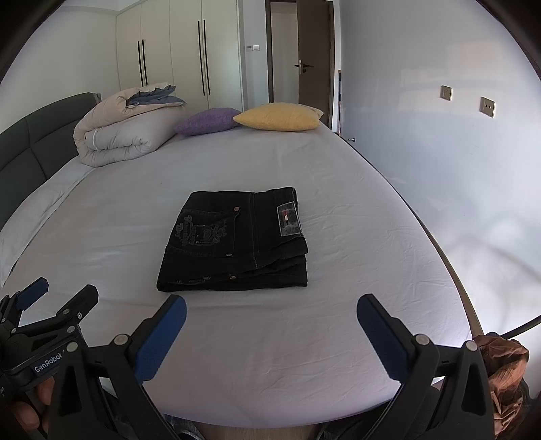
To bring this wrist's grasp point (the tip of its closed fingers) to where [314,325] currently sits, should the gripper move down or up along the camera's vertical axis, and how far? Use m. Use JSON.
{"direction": "down", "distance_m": 0.137}

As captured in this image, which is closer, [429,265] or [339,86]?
[429,265]

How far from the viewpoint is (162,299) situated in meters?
0.437

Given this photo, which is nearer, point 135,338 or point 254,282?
point 135,338

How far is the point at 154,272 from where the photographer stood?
0.494 meters

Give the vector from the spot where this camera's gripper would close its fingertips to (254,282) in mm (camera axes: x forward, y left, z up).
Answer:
(316, 40, -63)

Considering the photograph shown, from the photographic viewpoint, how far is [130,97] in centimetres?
103.0

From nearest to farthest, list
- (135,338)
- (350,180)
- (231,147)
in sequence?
(135,338)
(350,180)
(231,147)

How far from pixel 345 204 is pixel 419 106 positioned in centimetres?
155.3

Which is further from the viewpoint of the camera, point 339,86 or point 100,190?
point 339,86

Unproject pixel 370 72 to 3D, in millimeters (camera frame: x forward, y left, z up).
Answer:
(1796, -1217, 2042)

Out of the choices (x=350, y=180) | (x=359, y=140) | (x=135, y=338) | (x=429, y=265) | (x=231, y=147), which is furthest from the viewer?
(x=359, y=140)

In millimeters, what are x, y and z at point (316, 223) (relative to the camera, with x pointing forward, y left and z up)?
(592, -126, 37)

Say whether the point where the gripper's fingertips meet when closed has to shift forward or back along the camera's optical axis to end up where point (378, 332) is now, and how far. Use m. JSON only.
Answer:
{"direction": "back", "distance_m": 0.043}

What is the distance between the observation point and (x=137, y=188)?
85.4 centimetres

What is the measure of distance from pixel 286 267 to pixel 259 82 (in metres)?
3.617

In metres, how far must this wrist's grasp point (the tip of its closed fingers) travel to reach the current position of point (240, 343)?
0.291

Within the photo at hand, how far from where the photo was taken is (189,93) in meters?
2.443

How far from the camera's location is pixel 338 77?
2.686 meters

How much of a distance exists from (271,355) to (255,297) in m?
0.133

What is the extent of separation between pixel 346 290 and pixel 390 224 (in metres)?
0.275

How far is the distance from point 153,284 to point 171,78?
10.857 feet

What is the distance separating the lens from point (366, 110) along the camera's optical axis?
2.169 m

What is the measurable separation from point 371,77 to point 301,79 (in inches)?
40.36

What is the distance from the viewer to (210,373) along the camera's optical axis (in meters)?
0.313

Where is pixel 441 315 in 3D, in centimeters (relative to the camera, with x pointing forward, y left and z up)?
(33.1, -38.0, -17.9)

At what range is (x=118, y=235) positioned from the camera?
2.015ft
